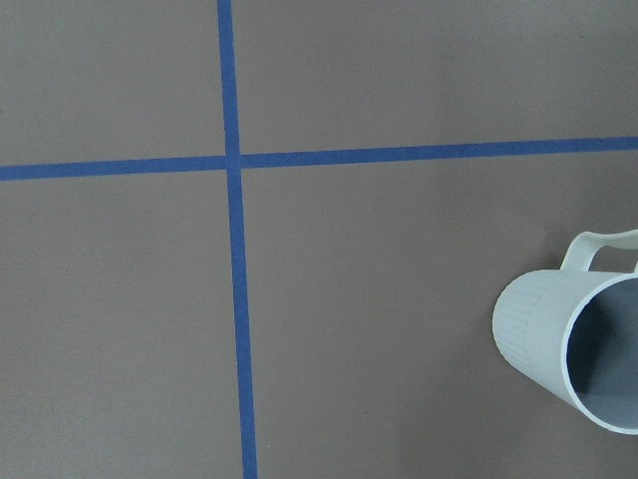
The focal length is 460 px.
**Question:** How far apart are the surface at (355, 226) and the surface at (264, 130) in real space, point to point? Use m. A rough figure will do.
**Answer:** 0.09 m

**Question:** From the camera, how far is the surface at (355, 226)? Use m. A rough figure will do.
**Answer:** 0.33 m

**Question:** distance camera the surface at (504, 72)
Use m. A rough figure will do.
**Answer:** 0.33 m

